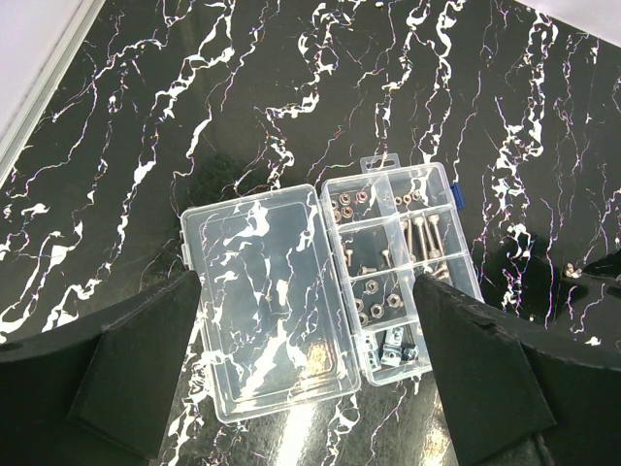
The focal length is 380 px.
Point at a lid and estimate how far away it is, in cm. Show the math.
Location: (257, 249)
Opposite edges: (244, 197), (290, 406)
Apparent span = √((290 - 244)² + (406 - 197)²) = 214 px
Physical span ≈ 21.1 cm
Distance from the camera = focal length · physical span / apparent span = 380 · 21.1 / 214 = 37.5 cm
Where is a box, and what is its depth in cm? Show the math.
Location: (285, 344)
Opposite edges: (201, 318), (465, 246)
Apparent span = √((465 - 201)² + (318 - 246)²) = 274 px
Physical span ≈ 27.2 cm
Distance from the camera = focal length · physical span / apparent span = 380 · 27.2 / 274 = 37.7 cm
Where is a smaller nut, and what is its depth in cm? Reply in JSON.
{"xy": [375, 310], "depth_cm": 39.0}
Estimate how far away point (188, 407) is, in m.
0.345
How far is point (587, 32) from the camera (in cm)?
52.2
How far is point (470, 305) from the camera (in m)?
0.110
